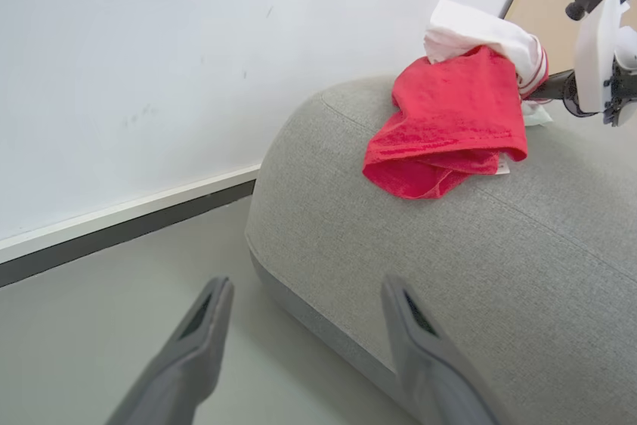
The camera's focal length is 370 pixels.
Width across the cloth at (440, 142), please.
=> My estimate is 13.1 cm.
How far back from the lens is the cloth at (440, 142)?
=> Somewhere near 31.4 cm.
